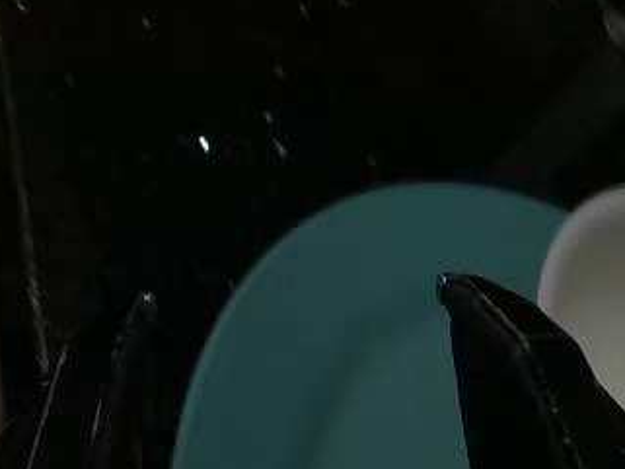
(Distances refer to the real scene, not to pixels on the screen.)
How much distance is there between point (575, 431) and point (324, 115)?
0.238m

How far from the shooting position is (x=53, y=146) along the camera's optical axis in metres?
0.253

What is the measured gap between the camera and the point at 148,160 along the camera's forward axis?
26.6 centimetres

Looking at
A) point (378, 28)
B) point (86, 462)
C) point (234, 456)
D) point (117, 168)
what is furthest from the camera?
point (378, 28)

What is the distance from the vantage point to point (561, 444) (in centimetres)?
7.8

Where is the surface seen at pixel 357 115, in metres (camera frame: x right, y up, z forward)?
(0.017, 0.047, 0.315)

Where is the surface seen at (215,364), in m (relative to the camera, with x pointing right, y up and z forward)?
(-0.024, -0.031, 0.193)

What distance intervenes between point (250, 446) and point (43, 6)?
0.631 feet

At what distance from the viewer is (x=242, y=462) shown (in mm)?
188

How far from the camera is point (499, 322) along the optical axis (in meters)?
0.096

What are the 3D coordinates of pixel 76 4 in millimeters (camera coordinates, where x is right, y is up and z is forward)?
(-93, 91, 301)

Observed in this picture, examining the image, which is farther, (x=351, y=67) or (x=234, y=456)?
(x=351, y=67)

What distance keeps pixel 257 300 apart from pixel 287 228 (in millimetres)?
61

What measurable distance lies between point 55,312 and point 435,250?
11.5 centimetres

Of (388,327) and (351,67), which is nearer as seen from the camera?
(388,327)

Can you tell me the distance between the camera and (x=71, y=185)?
246mm

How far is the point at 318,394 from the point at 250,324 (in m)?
0.027

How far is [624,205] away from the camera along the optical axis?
0.212 metres

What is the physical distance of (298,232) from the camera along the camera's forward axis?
0.225 meters

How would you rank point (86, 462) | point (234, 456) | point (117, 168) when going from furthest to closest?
1. point (117, 168)
2. point (234, 456)
3. point (86, 462)

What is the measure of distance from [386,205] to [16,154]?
0.117m

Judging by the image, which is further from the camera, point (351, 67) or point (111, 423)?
point (351, 67)

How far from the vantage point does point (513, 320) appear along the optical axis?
0.096 metres
